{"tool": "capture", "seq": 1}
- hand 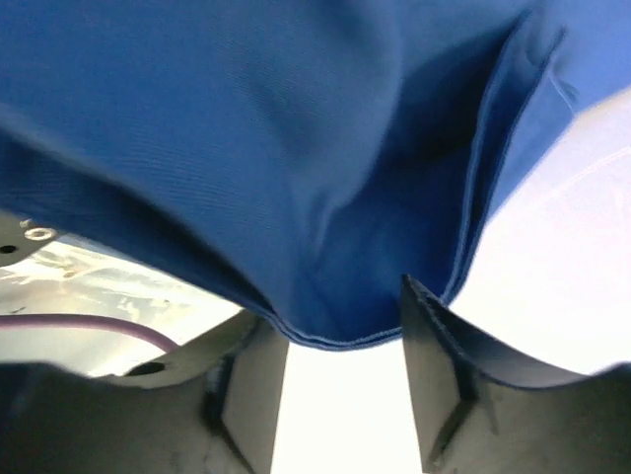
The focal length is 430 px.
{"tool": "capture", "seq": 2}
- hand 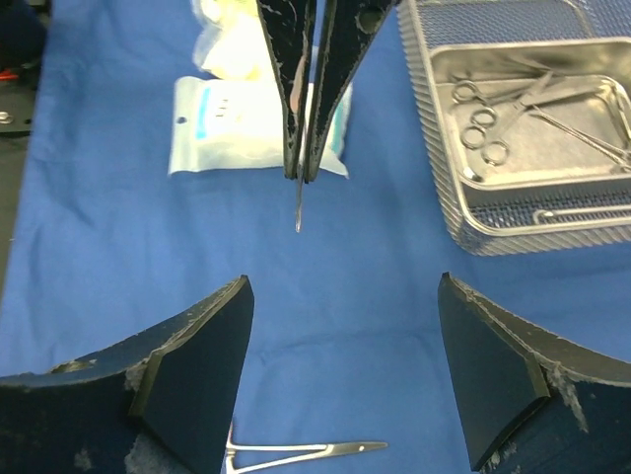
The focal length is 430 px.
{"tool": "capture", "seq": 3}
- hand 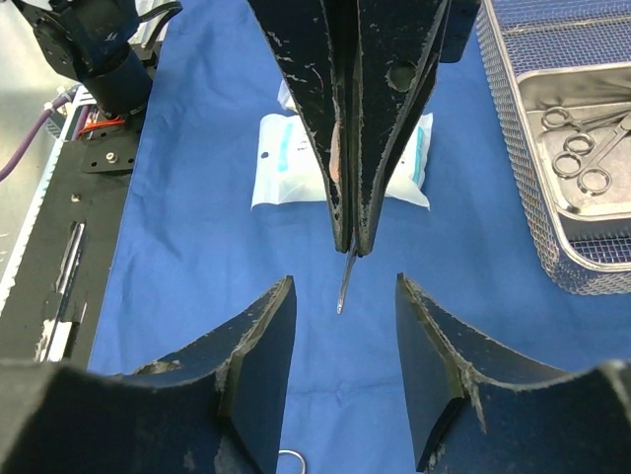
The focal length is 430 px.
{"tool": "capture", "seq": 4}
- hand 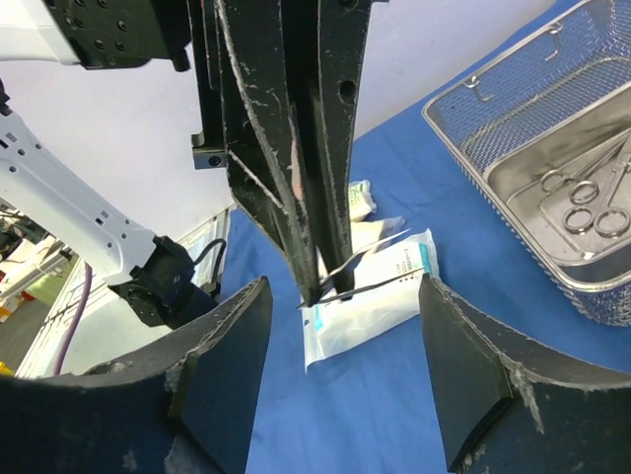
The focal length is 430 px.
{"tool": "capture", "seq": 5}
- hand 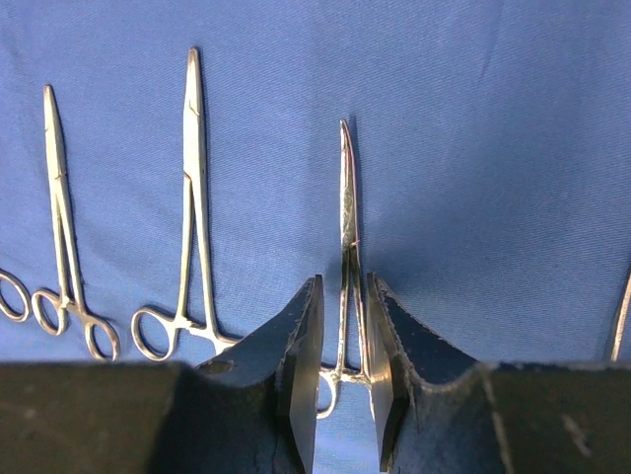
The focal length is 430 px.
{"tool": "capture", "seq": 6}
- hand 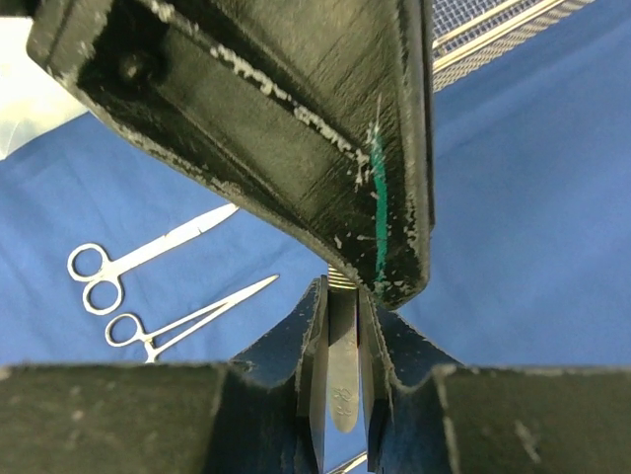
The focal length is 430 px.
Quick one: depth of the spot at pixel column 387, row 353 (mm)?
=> 80
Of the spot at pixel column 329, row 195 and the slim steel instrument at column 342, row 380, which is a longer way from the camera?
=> slim steel instrument at column 342, row 380
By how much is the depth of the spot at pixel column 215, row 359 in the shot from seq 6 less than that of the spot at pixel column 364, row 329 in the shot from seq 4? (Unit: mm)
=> 102
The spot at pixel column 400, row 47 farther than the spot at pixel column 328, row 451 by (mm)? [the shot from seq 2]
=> 153
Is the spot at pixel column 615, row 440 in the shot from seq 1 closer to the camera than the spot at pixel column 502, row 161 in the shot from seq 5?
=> Yes
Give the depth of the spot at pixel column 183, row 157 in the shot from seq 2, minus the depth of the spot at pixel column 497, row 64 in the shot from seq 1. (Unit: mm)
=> 177
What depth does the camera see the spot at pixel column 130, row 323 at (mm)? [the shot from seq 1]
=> 297
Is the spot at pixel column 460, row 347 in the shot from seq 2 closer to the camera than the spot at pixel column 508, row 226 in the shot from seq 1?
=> Yes
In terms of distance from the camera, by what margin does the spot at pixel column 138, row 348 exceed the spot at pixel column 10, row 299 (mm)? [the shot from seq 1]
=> 127
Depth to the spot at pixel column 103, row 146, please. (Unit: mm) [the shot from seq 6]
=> 321
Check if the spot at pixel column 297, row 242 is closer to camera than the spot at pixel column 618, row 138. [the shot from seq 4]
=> Yes
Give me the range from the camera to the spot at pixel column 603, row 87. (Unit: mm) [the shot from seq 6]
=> 295
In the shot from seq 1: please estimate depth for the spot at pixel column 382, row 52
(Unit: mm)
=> 155
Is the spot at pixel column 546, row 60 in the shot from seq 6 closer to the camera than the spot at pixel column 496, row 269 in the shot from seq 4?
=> Yes
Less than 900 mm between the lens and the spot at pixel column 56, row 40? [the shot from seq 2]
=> Yes
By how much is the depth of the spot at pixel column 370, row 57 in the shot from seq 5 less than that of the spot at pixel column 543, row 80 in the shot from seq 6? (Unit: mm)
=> 177
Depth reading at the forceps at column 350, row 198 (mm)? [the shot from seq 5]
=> 141
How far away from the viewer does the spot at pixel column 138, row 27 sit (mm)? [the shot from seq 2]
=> 473
